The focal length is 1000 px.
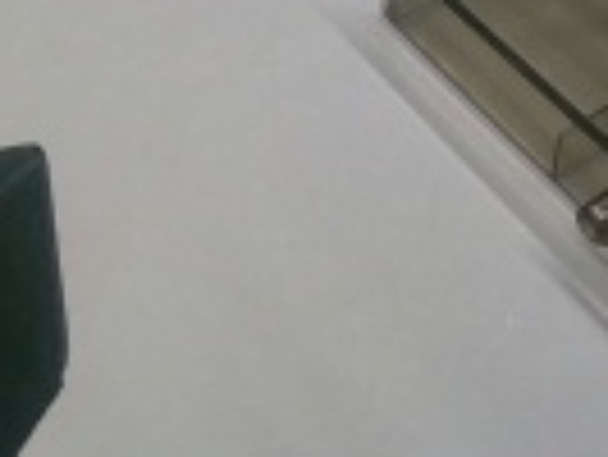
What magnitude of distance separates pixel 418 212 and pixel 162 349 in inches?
2.73

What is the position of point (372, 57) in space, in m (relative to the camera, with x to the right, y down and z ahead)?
(0.020, -0.050, 0.283)

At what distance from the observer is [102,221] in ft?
0.832

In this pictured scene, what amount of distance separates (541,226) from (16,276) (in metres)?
0.178

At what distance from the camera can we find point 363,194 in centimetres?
25.4

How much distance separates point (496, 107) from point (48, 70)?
12.6cm

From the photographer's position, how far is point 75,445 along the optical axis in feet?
0.719

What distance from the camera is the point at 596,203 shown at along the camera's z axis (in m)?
0.224

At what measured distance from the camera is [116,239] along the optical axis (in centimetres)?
24.9

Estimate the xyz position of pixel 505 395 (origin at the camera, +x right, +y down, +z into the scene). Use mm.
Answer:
(44, 36, 218)

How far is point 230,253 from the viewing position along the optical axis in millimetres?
246

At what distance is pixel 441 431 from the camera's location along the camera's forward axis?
214 mm

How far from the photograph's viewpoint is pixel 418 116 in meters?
0.268

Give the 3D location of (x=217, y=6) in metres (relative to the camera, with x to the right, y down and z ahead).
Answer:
(-0.026, -0.067, 0.298)

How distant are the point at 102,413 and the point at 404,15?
13.5 centimetres

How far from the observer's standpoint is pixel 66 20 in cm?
29.9
